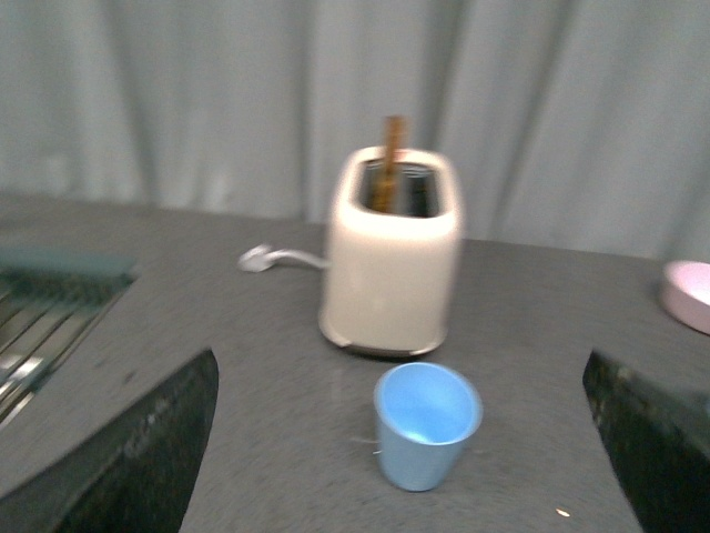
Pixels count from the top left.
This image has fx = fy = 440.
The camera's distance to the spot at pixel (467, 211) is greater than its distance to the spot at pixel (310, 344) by 229 mm.
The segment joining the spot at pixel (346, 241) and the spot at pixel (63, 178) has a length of 569 mm.
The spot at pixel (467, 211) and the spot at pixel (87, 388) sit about 559 mm from each other.
